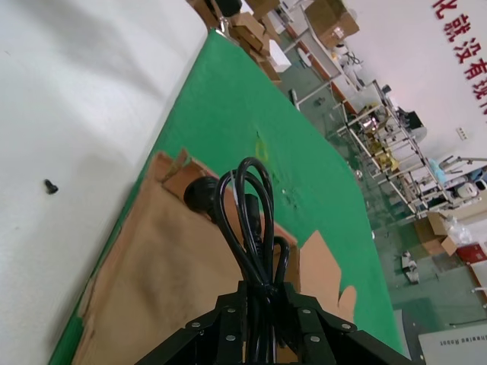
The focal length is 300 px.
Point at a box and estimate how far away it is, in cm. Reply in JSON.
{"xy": [435, 239], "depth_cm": 456.6}
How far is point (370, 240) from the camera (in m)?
0.720
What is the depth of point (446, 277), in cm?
465.6
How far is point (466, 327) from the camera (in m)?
1.867
